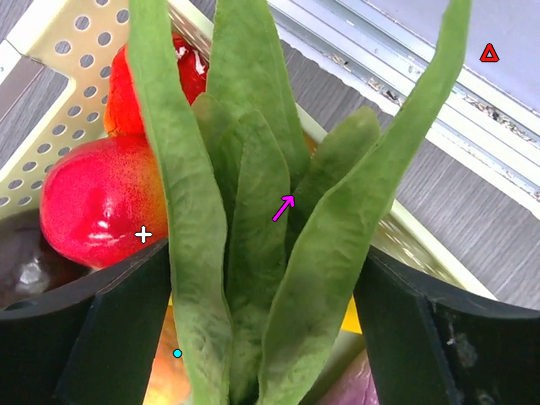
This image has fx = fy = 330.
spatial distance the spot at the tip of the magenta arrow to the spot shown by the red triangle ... 7 inches
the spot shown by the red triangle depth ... 8 inches
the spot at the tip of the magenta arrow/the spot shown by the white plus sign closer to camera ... the spot at the tip of the magenta arrow
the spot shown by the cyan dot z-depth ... 7 inches
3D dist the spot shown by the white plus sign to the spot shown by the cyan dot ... 3 inches
